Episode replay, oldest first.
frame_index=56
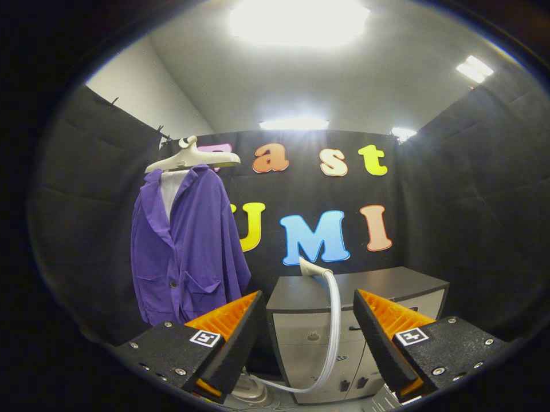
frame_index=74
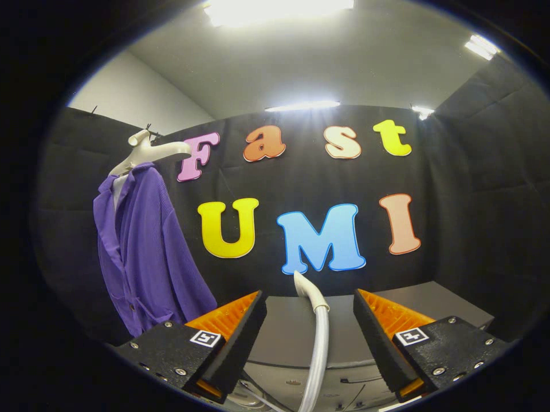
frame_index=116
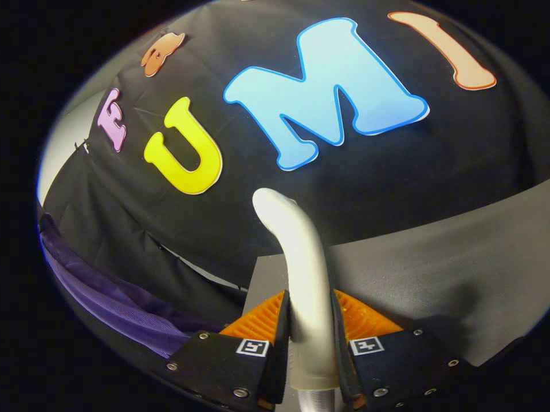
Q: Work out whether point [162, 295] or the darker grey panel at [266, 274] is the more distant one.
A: Point [162, 295].
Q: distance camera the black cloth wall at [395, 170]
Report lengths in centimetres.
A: The black cloth wall at [395, 170] sits about 34.0 cm away.
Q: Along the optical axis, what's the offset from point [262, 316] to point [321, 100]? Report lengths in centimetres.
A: About 20.0 cm further away.
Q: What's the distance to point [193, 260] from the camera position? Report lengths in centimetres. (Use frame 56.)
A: That's 44.4 cm.
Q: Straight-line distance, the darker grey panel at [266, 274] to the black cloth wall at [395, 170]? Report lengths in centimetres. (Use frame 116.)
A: ~35.0 cm
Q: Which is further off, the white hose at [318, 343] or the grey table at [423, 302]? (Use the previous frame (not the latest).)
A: The grey table, it's more distant.
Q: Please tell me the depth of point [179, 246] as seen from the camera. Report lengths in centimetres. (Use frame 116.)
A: Point [179, 246] sits about 84.6 cm away.
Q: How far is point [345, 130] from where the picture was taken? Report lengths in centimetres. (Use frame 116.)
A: Close to 32.6 cm.
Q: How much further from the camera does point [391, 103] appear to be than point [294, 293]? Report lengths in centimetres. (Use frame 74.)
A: About 160.8 cm.
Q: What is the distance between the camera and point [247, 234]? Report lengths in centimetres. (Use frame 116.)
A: 68.6 cm from the camera.
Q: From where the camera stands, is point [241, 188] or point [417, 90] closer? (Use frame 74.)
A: Point [241, 188] is closer.
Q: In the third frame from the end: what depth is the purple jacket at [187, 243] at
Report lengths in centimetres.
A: Roughly 45.2 cm from the viewpoint.
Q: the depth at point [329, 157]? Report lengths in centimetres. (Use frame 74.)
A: Depth: 82.3 cm.
